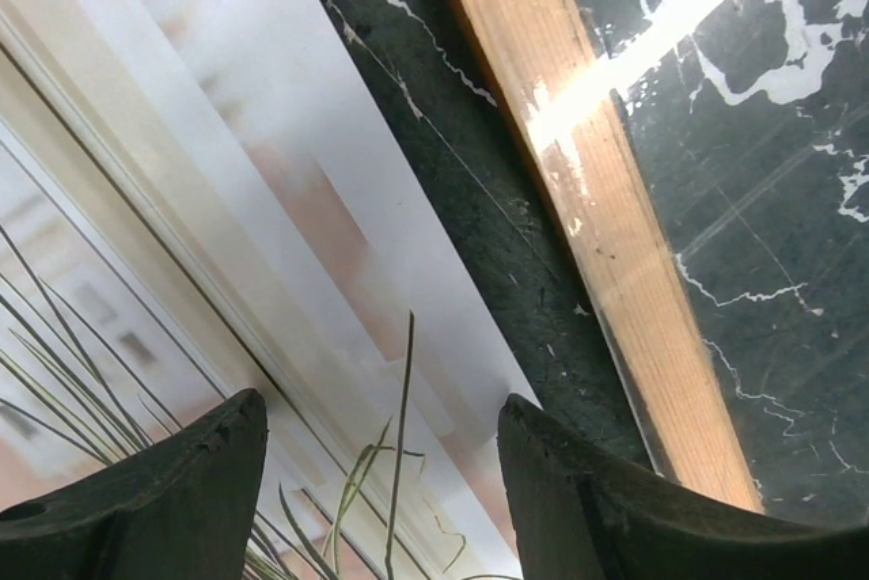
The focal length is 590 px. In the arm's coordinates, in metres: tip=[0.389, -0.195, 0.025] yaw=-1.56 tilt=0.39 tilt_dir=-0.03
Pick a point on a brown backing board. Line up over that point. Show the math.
Brown backing board: at (526, 34)
Going straight down, the gripper lands at: (380, 400)
Gap right in the picture ≈ 0.028 m
Gap up in the picture ≈ 0.084 m
Picture right, in the arm's axes = (cos(yaw), sin(yaw)) = (cos(-1.56), sin(-1.56)) = (0.011, -1.000)
Picture up, in the arm's axes = (-sin(yaw), cos(yaw)) = (1.000, 0.011)
Move = gap right × picture right + gap up × picture up = 0.028 × (0.011, -1.000) + 0.084 × (1.000, 0.011) = (0.084, -0.027) m
Goal = tip + move = (0.389, -0.195) + (0.084, -0.027) = (0.473, -0.222) m
Distance to move = √(0.084² + (-0.027)²) = 0.088 m
Lined up to begin with (within 0.02 m)? 0.088 ≥ 0.02, so no
